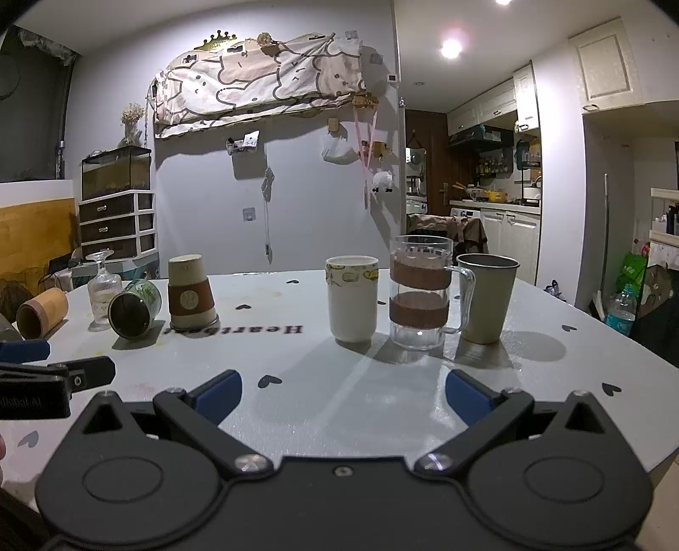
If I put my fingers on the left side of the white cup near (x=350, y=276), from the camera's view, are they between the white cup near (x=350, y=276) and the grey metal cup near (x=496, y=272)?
no
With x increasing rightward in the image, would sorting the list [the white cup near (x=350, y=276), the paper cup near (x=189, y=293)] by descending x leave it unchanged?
yes
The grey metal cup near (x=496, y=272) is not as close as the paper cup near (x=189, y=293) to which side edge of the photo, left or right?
left
